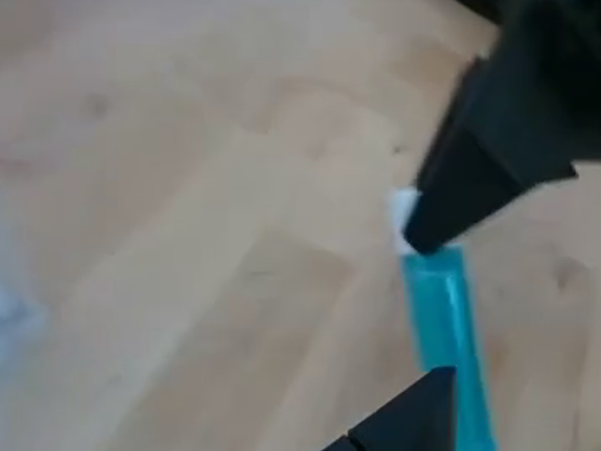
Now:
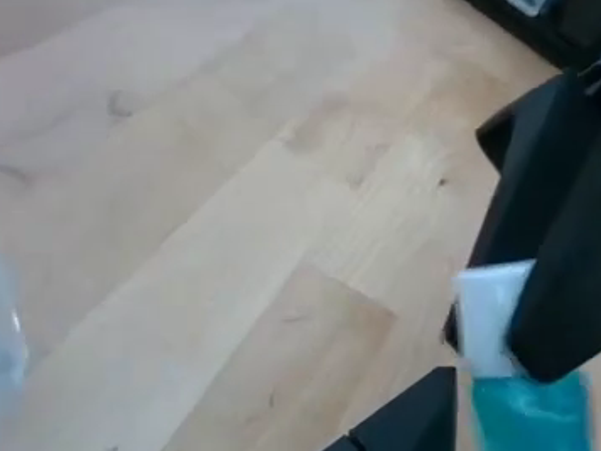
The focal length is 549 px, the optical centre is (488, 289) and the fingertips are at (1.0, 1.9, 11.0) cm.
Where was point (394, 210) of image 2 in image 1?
[352, 177]
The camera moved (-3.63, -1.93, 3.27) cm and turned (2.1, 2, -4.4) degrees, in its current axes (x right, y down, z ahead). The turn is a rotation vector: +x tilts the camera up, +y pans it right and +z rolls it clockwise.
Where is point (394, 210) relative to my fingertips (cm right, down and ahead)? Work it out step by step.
In image 1: (352, 177)
Lens distortion: small
Corrected for the turn = (352, 177) rotated by (-2.1, -2, 4.4) degrees = (341, 186)
Disparity in x = 341 − 394 = -53 px
Pixels from centre = 341 − 488 = -147 px
Depth = (focal length × move right − pixels from centre × move ahead) ÷ disparity = (549 × (-3.63) − (-147) × 3.27) ÷ (-53) = (-1992.87 − (-480.69)) ÷ (-53) = -1512.18 ÷ (-53) = 28.5 cm
Right of the camera = (x − centre x) × depth ÷ focal length = (394 − 488) × 28.5 ÷ 549 = -4.9 cm
Down from the camera = (y − centre y) × depth ÷ focal length = (210 − 289) × 28.5 ÷ 549 = -4.1 cm
Offset = (right, down, depth) − fingertips = (-4.9, -4.1, 28.5) − (1.0, 1.9, 11.0) = (-5.9, -6.0, 17.5) cm
Would the fingertips close on that exact spot? no
